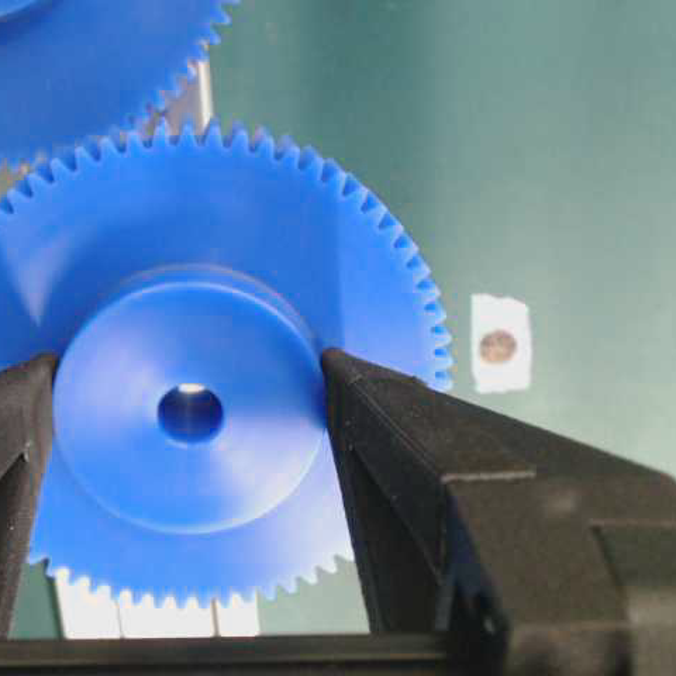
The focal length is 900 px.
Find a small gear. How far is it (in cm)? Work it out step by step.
Pixel: (227, 240)
Edges: (56, 567), (302, 150)
Size in pixels = sqrt((302 - 56)**2 + (567 - 150)**2) = 484 px
Actual size ~ 9.5 cm
Depth = focal length * actual size / size in pixels = 900 * 9.5 / 484 = 17.7 cm
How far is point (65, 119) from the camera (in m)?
0.21
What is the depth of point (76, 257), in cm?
16.6
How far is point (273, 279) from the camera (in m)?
0.17
